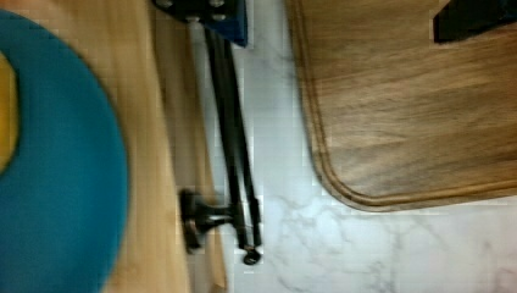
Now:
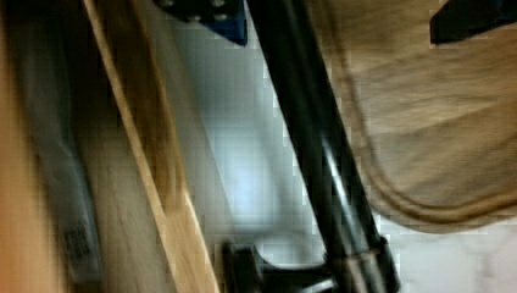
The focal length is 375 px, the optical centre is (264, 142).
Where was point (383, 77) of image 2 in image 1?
[339, 115]
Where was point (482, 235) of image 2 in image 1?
[397, 221]
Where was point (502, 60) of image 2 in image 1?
[414, 113]
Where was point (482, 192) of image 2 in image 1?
[391, 190]
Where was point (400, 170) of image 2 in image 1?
[343, 169]
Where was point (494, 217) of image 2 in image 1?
[398, 207]
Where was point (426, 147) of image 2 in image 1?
[360, 158]
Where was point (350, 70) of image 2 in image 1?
[321, 108]
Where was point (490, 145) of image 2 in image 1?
[400, 163]
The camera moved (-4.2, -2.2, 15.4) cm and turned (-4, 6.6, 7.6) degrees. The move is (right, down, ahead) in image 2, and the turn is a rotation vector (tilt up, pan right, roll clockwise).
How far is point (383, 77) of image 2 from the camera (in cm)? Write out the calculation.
Same point in image 1: (339, 115)
Lens distortion: small
Corrected for the turn = (339, 115) rotated by (4, -6.6, -7.6) degrees = (290, 82)
Shift in x = 290 - 383 = -93 px
Pixels from centre = 290 - 264 = 26 px
Depth = (focal length * move right - pixels from centre * move ahead) / shift = (375 * (-4.2) - 26 * 15.4) / (-93) = (-1575 - 400.4) / (-93) = -1975.4 / (-93) = 21.2 cm
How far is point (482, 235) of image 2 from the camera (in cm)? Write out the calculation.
Same point in image 1: (397, 221)
Lens distortion: small
Corrected for the turn = (397, 221) rotated by (4, -6.6, -7.6) degrees = (356, 177)
Shift in x = 356 - 482 = -126 px
Pixels from centre = 356 - 264 = 92 px
Depth = (focal length * move right - pixels from centre * move ahead) / shift = (375 * (-4.2) - 92 * 15.4) / (-126) = (-1575 - 1416.8) / (-126) = -2991.8 / (-126) = 23.7 cm
